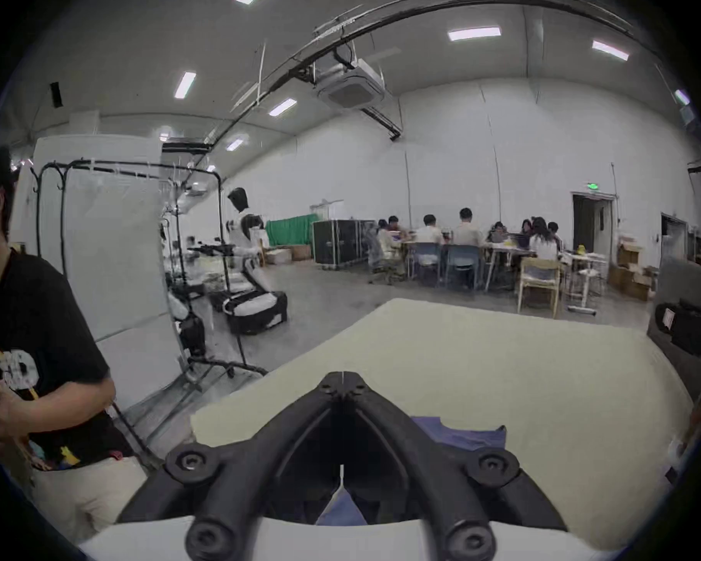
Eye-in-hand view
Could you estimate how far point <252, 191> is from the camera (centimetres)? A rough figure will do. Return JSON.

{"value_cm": 941}

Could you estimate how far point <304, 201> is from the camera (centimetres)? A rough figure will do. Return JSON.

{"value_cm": 851}

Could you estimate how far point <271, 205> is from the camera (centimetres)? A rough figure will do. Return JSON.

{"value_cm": 915}

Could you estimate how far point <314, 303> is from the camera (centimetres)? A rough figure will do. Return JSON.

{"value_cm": 318}

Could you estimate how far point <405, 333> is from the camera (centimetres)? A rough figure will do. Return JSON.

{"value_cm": 106}

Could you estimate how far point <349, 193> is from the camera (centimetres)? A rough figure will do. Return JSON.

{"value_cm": 719}

